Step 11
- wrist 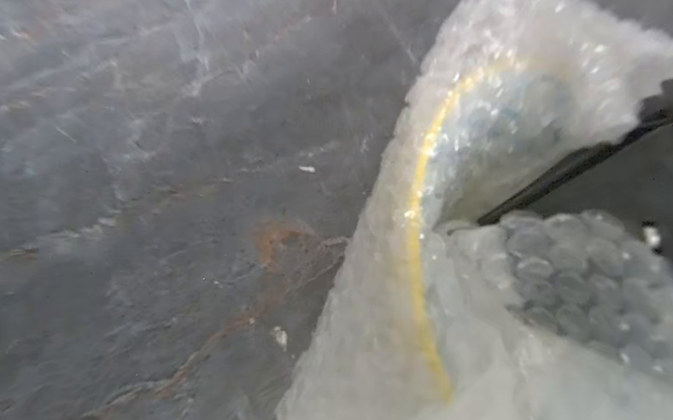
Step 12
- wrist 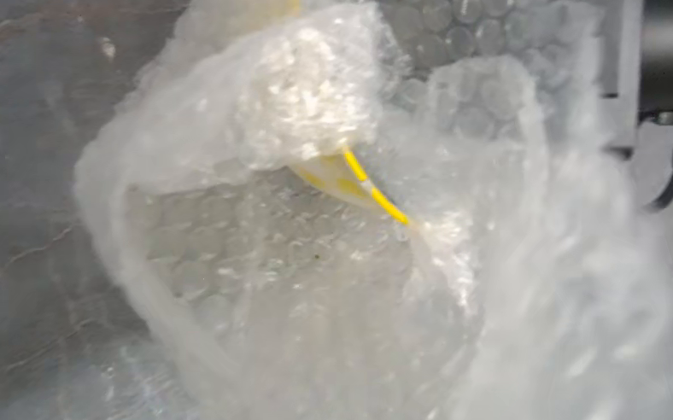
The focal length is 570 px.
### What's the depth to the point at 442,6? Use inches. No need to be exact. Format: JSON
{"value_in": 6}

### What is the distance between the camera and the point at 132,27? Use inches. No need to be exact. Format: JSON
{"value_in": 7}

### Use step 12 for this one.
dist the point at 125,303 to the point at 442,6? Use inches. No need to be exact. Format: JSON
{"value_in": 5}

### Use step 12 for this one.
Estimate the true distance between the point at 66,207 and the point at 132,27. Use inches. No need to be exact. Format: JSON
{"value_in": 2}

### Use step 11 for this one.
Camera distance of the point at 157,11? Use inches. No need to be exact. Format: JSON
{"value_in": 7}

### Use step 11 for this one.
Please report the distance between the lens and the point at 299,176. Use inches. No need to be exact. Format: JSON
{"value_in": 8}

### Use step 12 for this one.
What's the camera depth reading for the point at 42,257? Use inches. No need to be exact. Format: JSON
{"value_in": 6}

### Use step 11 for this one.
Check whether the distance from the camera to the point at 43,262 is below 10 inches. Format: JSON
{"value": true}

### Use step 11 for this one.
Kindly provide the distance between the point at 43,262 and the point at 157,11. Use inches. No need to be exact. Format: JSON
{"value_in": 3}

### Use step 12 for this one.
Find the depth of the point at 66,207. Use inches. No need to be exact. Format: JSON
{"value_in": 6}

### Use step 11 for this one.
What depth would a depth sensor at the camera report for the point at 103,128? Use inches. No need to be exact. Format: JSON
{"value_in": 7}

